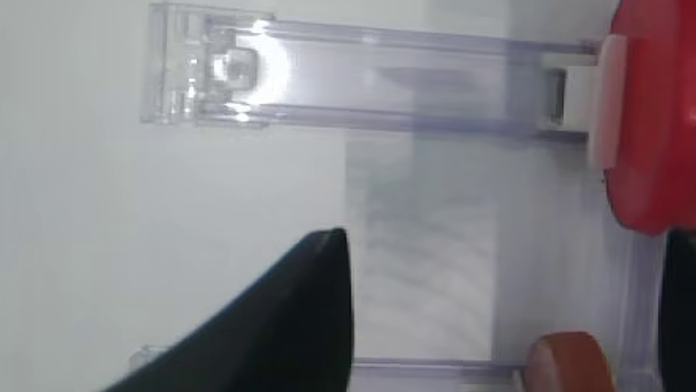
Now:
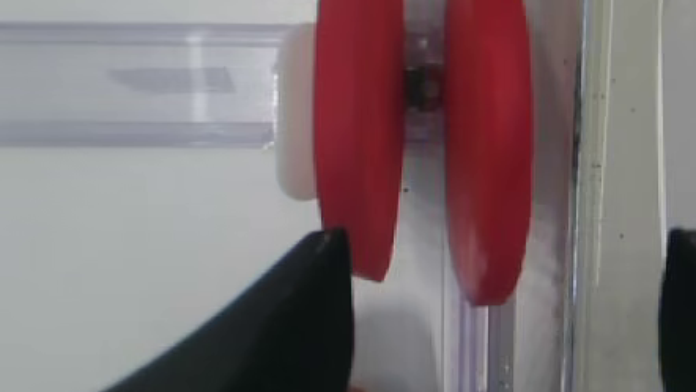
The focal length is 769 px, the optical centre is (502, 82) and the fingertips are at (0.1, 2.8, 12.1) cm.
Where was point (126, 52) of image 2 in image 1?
[388, 53]
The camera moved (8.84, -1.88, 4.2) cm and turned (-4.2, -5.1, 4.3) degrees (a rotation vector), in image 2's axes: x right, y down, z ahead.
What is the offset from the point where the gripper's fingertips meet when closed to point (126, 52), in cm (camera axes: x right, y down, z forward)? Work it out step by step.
Match in image 1: (388, 53)
Lens distortion: small
Corrected for the turn = (388, 53) rotated by (4.2, 5.1, -4.3) degrees = (453, 3)
Shift in x = 453 - 126 = 327 px
Pixels from centre = 453 - 502 = -49 px
Depth = (focal length * move right - pixels from centre * move ahead) / shift = (769 * 8.84 - (-49) * 4.2) / 327 = (6797.96 - (-205.8)) / 327 = 7003.76 / 327 = 21.4 cm
Right of the camera ~ -10.3 cm
Down from the camera ~ -0.8 cm
Offset = (right, down, depth) - fingertips = (-10.3, -0.8, 21.4) - (0.1, 2.8, 12.1) = (-10.4, -3.6, 9.3) cm
Between the fingers? no
